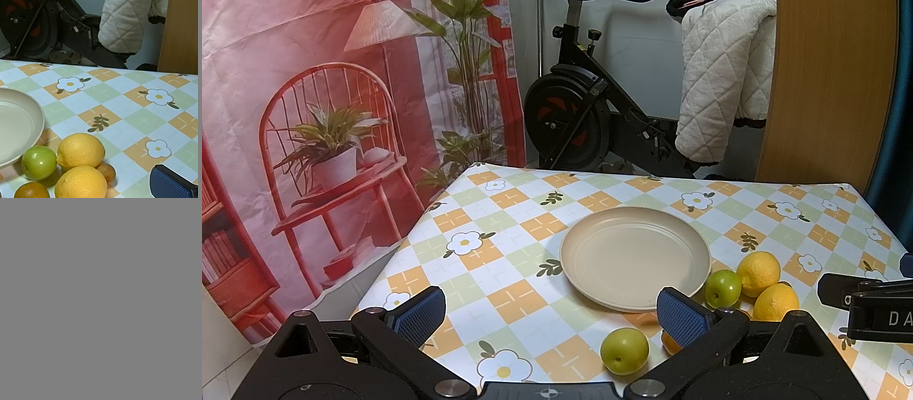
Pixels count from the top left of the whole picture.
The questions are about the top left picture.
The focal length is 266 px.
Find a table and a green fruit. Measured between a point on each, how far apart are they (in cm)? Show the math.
Table: at (182, 113), depth ≈ 45.8 cm
Green fruit: at (39, 162), depth ≈ 33.3 cm
Offset across the image ≈ 25.8 cm
Depth offset = 45.8 - 33.3 = 12.5 cm
Total distance = sqrt(offset across the image^2 + depth offset^2) = sqrt(25.8^2 + 12.5^2) = 28.7 cm
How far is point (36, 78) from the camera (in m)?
0.56
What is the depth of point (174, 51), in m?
0.69
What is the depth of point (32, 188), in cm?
29.7
